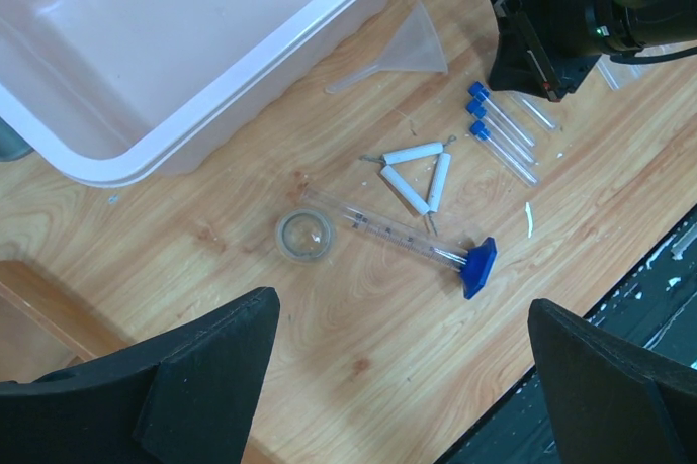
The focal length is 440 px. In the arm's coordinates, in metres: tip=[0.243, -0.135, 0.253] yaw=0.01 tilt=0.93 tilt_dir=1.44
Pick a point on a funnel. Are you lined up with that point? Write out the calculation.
Funnel: at (415, 51)
Where the gripper would land, going straight down: (355, 280)
Error right in the image ≈ 0.046 m
Error up in the image ≈ 0.201 m
Image right, in the arm's axes = (cos(yaw), sin(yaw)) = (cos(0.01), sin(0.01)) = (1.000, 0.010)
Image up, in the arm's axes = (-sin(yaw), cos(yaw)) = (-0.010, 1.000)
Move = error right * image right + error up * image up = 0.046 * (1.000, 0.010) + 0.201 * (-0.010, 1.000) = (0.044, 0.201) m
Target = tip + move = (0.243, -0.135) + (0.044, 0.201) = (0.287, 0.066) m
Distance to move = sqrt(0.044^2 + 0.201^2) = 0.206 m
Lined up (within 0.02 m)? 0.206 >= 0.02, so no
